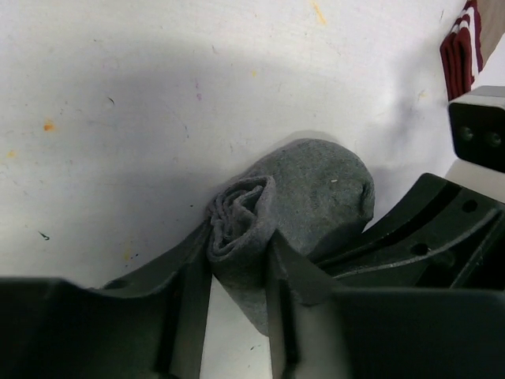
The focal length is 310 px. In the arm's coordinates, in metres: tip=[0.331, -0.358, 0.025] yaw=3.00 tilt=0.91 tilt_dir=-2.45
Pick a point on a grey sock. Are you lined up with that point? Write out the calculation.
Grey sock: pixel (309, 191)
Going straight down, the gripper lands at: (223, 220)
Error right in the image: about 0.049 m
Error up in the image: about 0.011 m
Image right, in the arm's axes = (cos(yaw), sin(yaw)) = (cos(3.00), sin(3.00)) = (-0.990, 0.141)
Image up, in the arm's axes = (-sin(yaw), cos(yaw)) = (-0.141, -0.990)
Move = error right * image right + error up * image up = 0.049 * (-0.990, 0.141) + 0.011 * (-0.141, -0.990) = (-0.050, -0.004) m
New position = tip + move = (0.331, -0.358) + (-0.050, -0.004) = (0.281, -0.362) m
Length of the move = sqrt((-0.050)^2 + (-0.004)^2) = 0.050 m
Lined up (within 0.02 m)? 0.050 >= 0.02, so no
